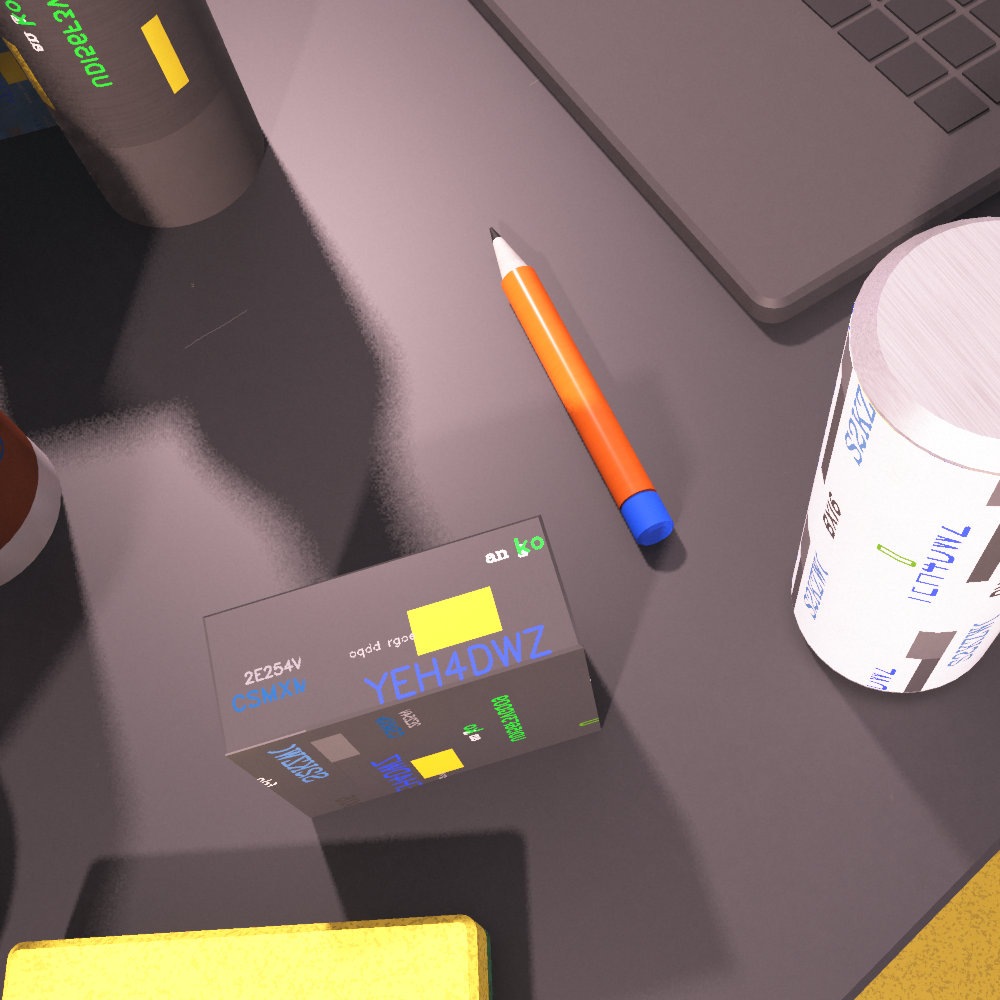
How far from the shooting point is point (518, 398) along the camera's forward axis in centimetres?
37.2

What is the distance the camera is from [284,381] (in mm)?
386

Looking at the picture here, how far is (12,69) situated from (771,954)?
370 mm

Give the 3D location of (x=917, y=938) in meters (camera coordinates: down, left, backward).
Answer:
(0.412, -0.392, -1.148)

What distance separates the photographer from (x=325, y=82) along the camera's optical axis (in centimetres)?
43.9

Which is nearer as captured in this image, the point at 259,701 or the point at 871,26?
the point at 259,701

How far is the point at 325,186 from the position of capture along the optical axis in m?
0.418

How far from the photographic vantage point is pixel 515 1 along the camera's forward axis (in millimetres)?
428

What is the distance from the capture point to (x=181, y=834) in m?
0.328

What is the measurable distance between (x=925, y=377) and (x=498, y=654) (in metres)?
0.107

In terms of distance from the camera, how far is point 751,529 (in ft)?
1.129

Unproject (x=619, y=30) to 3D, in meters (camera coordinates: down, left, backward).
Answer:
(-0.159, -0.041, -0.415)

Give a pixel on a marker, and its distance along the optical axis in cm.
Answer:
[583, 399], 35.6 cm

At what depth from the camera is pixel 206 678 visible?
346 millimetres

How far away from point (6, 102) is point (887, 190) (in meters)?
0.302

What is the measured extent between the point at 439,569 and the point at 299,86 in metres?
0.240

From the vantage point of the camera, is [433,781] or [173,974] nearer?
[173,974]

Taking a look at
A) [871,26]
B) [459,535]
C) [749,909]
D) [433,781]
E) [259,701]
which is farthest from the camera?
[871,26]
